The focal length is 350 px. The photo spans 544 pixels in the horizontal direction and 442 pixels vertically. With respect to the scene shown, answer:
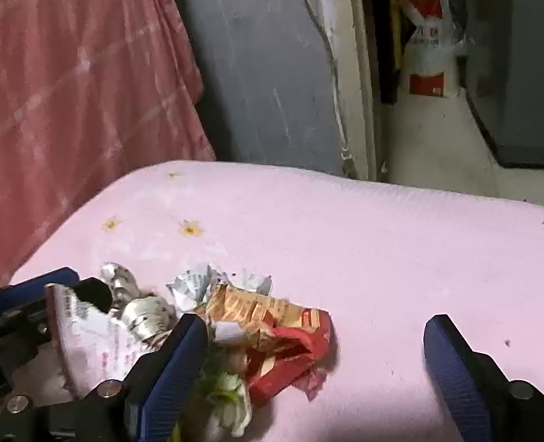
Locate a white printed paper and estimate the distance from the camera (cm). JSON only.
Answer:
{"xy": [89, 341], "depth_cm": 10.9}

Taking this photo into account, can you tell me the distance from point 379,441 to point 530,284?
9.5 centimetres

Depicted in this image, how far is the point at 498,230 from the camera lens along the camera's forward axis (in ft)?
0.497

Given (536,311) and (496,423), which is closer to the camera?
(496,423)

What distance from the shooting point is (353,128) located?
57.4 centimetres

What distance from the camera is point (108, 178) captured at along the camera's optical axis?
0.379 m

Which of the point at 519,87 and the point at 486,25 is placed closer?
the point at 519,87

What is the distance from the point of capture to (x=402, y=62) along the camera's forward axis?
4.104ft

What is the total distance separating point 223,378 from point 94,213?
0.659ft

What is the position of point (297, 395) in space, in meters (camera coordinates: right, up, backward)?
(0.009, -0.070, -0.128)

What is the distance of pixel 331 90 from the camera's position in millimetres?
531

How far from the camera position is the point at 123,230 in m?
0.221

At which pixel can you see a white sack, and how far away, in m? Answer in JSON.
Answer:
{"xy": [429, 58], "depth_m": 1.170}

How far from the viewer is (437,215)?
0.174 metres

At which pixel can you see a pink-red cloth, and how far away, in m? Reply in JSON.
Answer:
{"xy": [32, 75], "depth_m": 0.258}

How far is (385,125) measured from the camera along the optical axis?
1.185 metres

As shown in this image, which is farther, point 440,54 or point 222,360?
point 440,54

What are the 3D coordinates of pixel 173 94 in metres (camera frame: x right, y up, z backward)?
(-0.142, 0.178, -0.459)

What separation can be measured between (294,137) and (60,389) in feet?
1.807

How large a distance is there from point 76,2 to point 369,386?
1.396ft
